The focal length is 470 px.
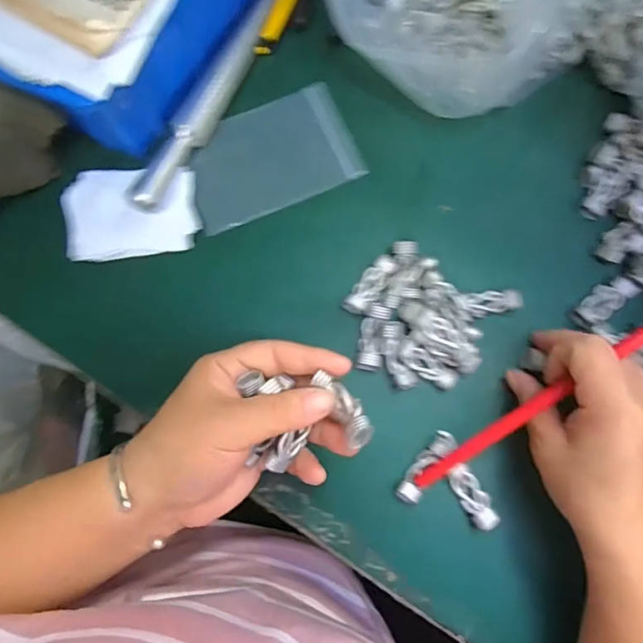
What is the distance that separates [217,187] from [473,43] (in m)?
0.207

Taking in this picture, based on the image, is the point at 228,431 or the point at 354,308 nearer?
the point at 228,431

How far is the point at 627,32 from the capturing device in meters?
0.326

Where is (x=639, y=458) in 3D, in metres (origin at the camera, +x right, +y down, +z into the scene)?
(0.160, 0.069, 0.235)

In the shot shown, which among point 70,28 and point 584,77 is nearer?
point 70,28

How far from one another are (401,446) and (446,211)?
171 millimetres

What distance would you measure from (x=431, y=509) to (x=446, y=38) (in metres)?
0.320

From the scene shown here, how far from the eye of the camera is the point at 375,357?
0.317 meters

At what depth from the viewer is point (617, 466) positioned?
9.25 inches

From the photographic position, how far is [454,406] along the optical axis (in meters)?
0.314

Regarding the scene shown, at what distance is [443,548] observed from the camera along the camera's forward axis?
29.9cm

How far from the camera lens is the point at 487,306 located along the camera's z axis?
0.323 metres

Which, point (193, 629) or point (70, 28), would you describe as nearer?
point (193, 629)

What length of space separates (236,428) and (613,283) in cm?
27.2

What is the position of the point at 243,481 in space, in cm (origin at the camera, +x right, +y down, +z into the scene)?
(-4.3, 8.9, 26.7)

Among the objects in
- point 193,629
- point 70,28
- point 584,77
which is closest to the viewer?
point 193,629

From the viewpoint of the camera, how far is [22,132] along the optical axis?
31.4cm

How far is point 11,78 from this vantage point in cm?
26.1

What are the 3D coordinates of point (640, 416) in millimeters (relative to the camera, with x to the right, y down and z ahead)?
(161, 48, 235)

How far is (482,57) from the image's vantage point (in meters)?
0.323

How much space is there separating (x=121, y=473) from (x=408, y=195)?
0.257 metres

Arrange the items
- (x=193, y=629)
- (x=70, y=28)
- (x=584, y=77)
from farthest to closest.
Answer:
(x=584, y=77), (x=70, y=28), (x=193, y=629)

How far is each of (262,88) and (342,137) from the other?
70mm
